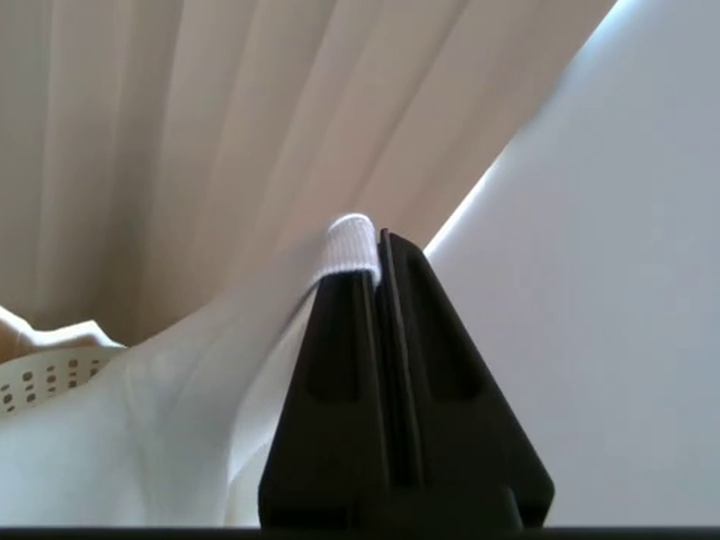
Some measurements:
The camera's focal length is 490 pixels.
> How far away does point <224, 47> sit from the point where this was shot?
27.3 inches
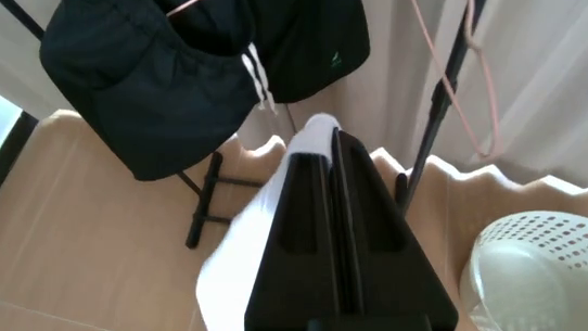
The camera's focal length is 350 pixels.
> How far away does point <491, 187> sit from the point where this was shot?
50.9 inches
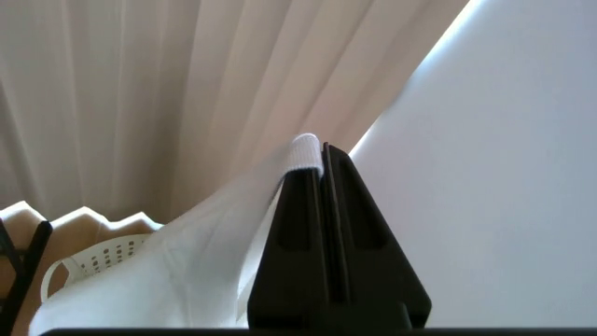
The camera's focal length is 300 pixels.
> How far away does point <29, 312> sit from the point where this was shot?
37.1 inches
